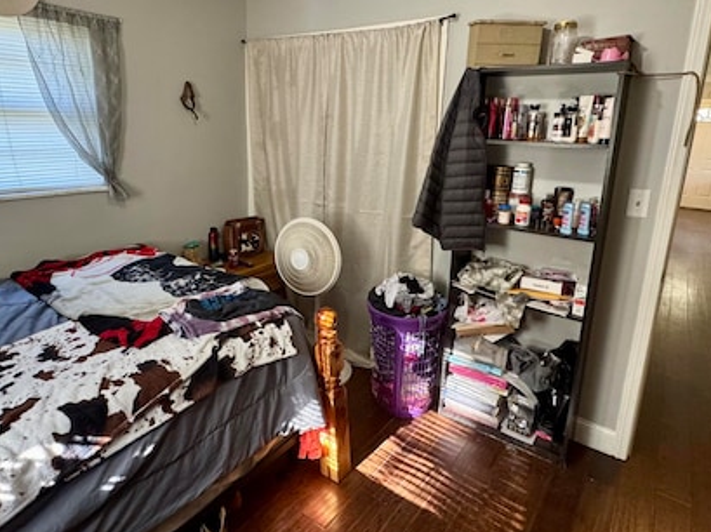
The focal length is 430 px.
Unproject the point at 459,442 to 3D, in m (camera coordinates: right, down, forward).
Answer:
(0.49, 0.84, 2.25)

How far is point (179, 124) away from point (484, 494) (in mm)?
2592

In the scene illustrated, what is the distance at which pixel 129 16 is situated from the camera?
225cm

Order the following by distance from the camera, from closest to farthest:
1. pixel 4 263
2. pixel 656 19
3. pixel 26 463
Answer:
pixel 26 463
pixel 656 19
pixel 4 263

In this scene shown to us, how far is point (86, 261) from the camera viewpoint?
2186 mm

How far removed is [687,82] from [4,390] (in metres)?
2.59

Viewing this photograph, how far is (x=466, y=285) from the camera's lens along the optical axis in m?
2.22

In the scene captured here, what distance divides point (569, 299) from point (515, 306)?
0.23 metres

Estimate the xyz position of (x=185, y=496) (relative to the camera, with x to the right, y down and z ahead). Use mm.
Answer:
(-534, 699, 1392)

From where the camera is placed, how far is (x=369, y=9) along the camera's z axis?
92.6 inches

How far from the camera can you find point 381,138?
8.11 feet

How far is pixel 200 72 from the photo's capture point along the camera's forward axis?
2.68 meters

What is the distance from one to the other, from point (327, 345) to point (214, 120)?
75.0 inches

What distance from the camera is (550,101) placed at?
200 centimetres

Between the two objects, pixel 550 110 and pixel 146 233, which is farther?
pixel 146 233

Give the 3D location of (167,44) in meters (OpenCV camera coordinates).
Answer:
(-1.16, -1.36, 2.46)

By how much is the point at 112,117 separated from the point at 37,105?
0.35 metres

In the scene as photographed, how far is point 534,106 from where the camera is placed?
2.00 meters

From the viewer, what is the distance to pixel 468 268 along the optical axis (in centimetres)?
226

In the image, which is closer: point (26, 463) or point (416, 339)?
point (26, 463)

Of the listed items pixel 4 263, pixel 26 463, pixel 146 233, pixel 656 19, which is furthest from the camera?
pixel 146 233

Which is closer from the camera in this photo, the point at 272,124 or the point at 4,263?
the point at 4,263

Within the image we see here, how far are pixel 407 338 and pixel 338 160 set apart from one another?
1162 millimetres
